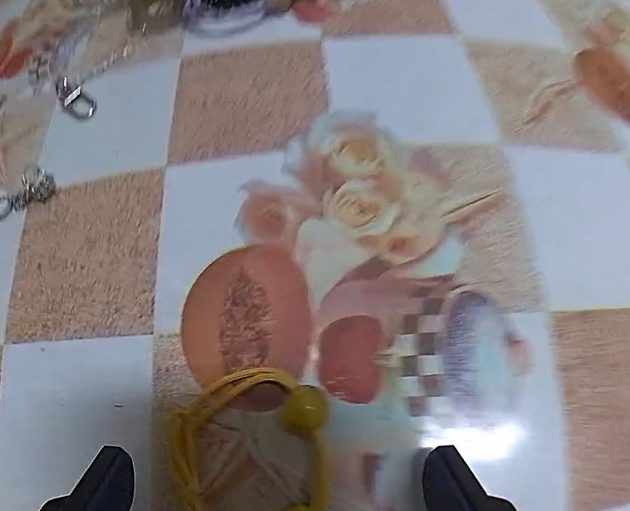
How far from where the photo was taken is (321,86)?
0.184 meters

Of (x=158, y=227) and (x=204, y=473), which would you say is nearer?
(x=204, y=473)

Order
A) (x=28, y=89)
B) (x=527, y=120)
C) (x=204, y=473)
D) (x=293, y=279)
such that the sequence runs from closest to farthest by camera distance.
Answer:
(x=204, y=473) < (x=293, y=279) < (x=527, y=120) < (x=28, y=89)

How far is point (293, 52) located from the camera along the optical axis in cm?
19.5

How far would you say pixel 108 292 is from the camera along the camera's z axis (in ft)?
0.491

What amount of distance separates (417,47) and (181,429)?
7.20 inches

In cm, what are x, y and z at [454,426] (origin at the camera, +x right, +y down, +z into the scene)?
(4.2, 4.9, 12.6)

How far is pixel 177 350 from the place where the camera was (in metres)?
0.140

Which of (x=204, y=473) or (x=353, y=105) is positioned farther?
(x=353, y=105)

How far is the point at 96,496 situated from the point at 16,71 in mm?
244

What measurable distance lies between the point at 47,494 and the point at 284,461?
0.270ft

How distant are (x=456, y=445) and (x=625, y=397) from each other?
0.064 meters

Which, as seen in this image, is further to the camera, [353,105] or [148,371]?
[353,105]

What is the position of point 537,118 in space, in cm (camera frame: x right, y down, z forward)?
(9.3, -6.0, 17.4)

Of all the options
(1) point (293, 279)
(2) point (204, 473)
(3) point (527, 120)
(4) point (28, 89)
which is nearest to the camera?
(2) point (204, 473)

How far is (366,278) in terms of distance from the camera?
147 mm

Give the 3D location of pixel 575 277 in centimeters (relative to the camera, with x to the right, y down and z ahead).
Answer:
(9.1, 0.4, 14.4)

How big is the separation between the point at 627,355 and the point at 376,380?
9.1cm

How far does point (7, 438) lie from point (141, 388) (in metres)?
0.058

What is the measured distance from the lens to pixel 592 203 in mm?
156

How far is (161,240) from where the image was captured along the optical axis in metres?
0.157

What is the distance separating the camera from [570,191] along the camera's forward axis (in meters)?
0.159

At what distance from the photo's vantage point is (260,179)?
16.5 centimetres
